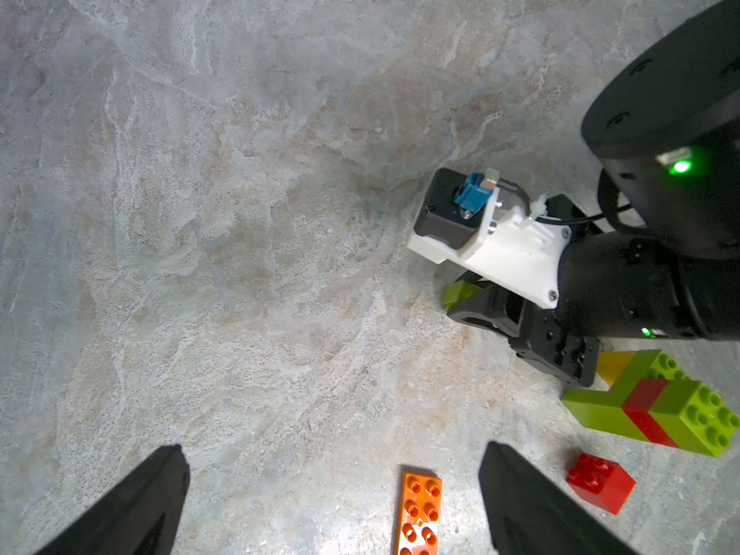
quick check: the lime green brick at x=690, y=411 left or right of the tool tip
Right.
After going 5 cm forward, am I still short of the lime green brick at x=690, y=411? Write 1 for yes and 0 for no.
1
